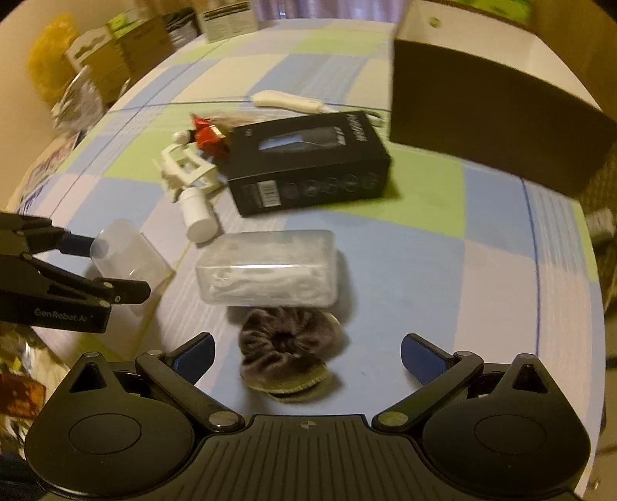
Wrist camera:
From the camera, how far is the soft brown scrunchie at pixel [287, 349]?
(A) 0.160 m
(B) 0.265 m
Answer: (A) 0.160 m
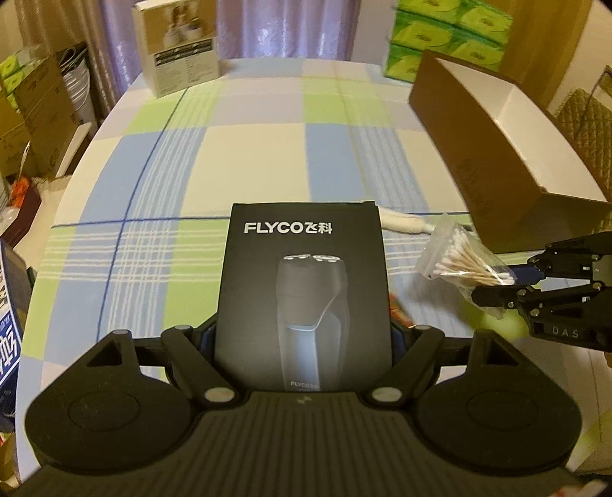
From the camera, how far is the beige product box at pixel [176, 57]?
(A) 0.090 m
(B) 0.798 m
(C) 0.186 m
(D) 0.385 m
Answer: (D) 0.385 m
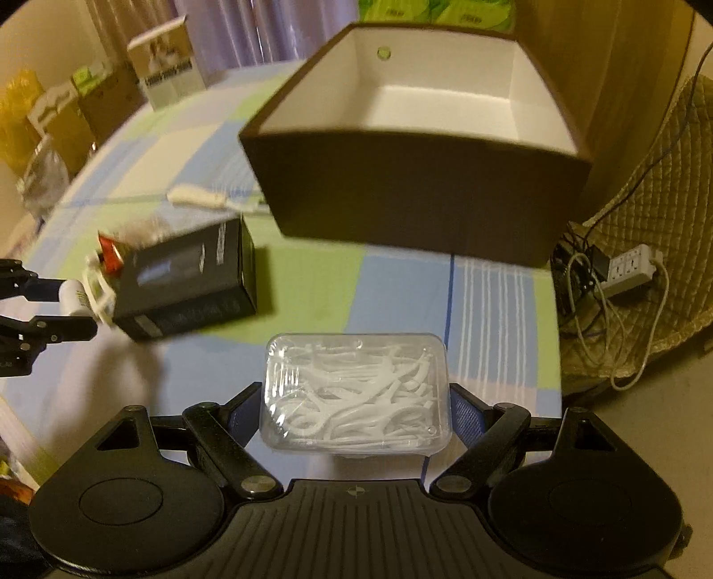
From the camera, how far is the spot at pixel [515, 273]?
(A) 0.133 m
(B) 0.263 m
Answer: (B) 0.263 m
